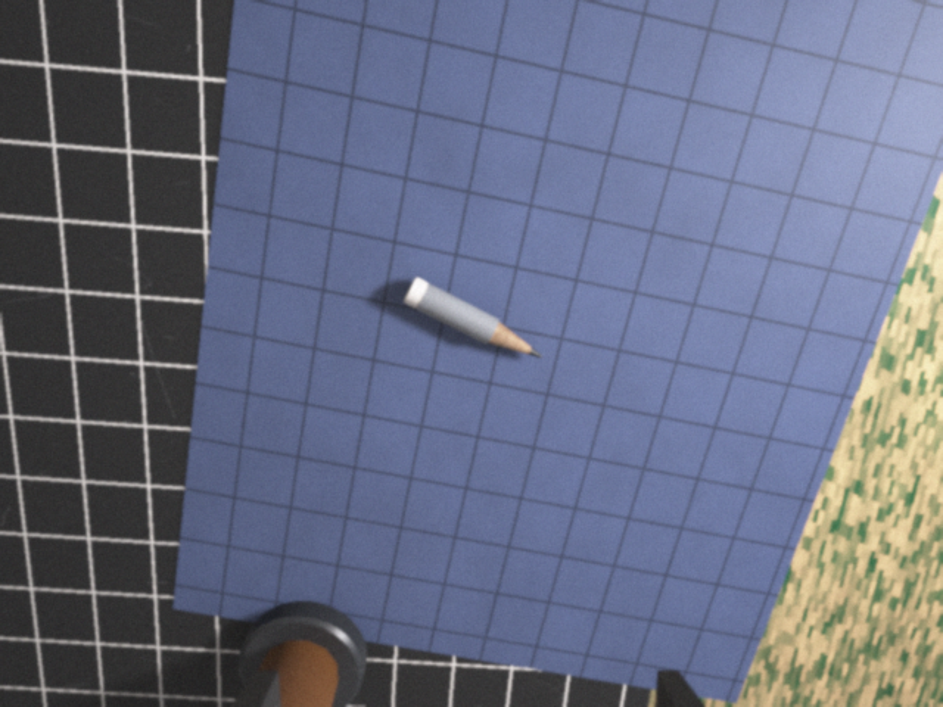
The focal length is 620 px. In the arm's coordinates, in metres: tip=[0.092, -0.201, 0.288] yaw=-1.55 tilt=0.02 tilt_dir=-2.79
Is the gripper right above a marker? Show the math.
Marker: at (463, 317)
Going straight down, the gripper lands at: (465, 331)
Offset right in the picture ≈ -0.002 m
Offset up in the picture ≈ 0.010 m
Picture right, in the arm's axes = (cos(yaw), sin(yaw)) = (cos(-1.55), sin(-1.55)) = (0.021, -1.000)
Picture up, in the arm's axes = (-sin(yaw), cos(yaw)) = (1.000, 0.021)
Move = offset right × picture right + offset up × picture up = -0.002 × (0.021, -1.000) + 0.010 × (1.000, 0.021) = (0.010, 0.002) m
Target = tip + move = (0.092, -0.201) + (0.010, 0.002) = (0.102, -0.199) m
Distance to move = √(0.010² + 0.002²) = 0.010 m
Lined up (within 0.02 m)? 0.010 < 0.02, so yes
